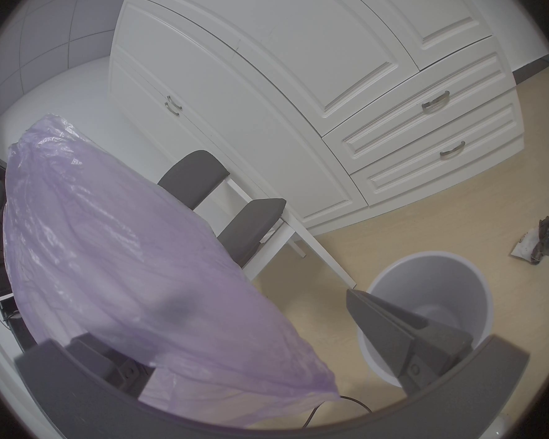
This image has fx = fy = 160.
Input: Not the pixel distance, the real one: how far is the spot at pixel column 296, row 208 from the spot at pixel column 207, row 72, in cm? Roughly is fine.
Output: 74 cm
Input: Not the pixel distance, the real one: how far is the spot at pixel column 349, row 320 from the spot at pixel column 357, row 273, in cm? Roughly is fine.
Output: 18 cm
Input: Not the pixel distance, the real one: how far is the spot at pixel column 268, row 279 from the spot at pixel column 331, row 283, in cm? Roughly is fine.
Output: 45 cm
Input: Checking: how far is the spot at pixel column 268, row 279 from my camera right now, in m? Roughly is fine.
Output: 0.98 m
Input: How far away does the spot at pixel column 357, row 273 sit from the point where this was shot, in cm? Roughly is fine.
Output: 57 cm
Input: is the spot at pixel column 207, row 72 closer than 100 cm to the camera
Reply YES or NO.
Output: YES
